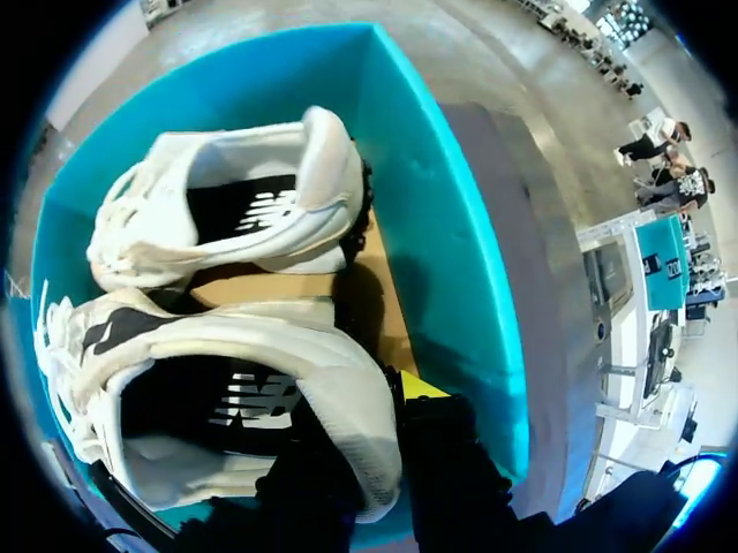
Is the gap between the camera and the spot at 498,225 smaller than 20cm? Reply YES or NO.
NO
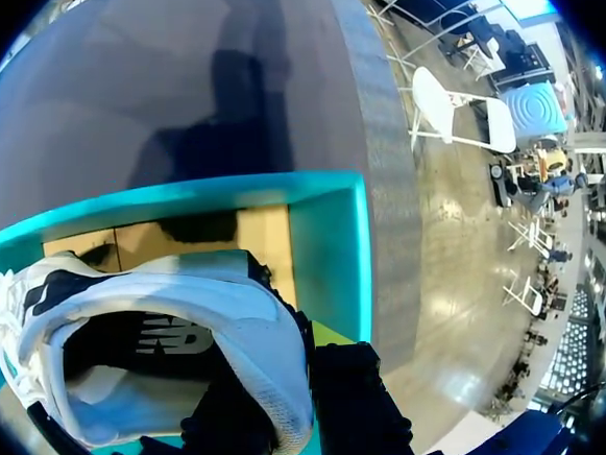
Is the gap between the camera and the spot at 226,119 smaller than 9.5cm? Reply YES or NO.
NO
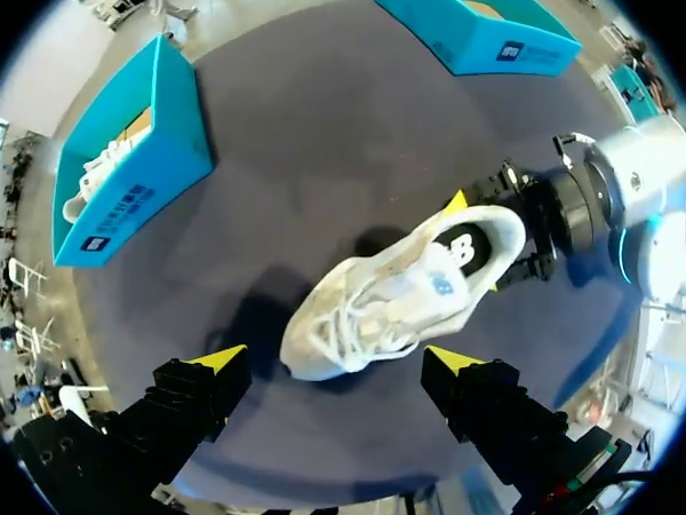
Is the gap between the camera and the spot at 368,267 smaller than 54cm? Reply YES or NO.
YES
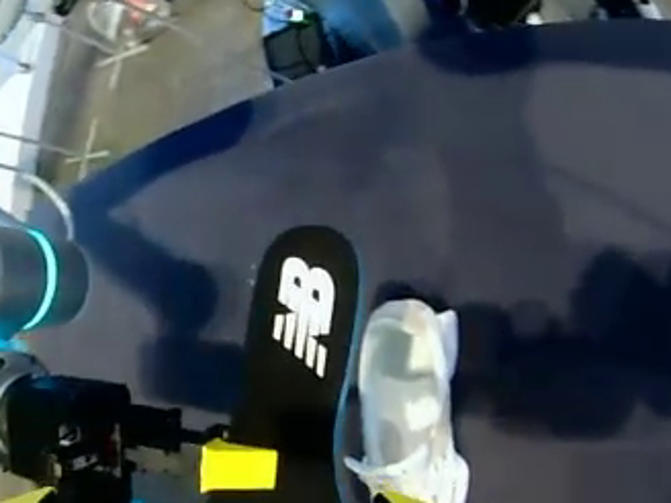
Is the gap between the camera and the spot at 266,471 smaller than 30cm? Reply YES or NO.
YES
